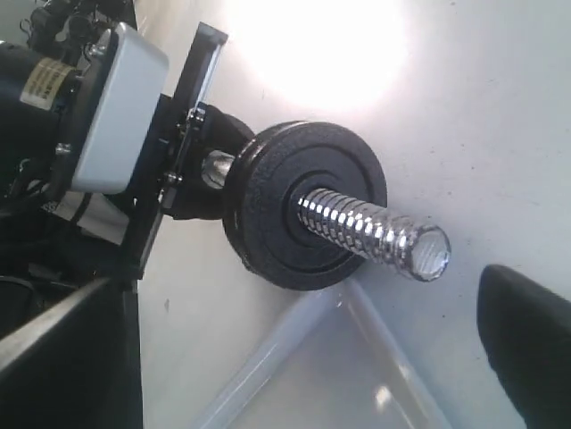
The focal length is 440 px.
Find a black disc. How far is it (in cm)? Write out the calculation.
Location: (296, 158)
Edge pixels: (269, 280), (333, 124)
Span in pixels = sqrt((333 - 269)^2 + (280 - 124)^2) = 169 px
Actual span: about 7.6 cm
Depth = focal length * actual span / span in pixels = 440 * 7.6 / 169 = 19.8 cm
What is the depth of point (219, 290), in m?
0.360
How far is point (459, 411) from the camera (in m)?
0.176
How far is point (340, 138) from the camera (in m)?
0.199
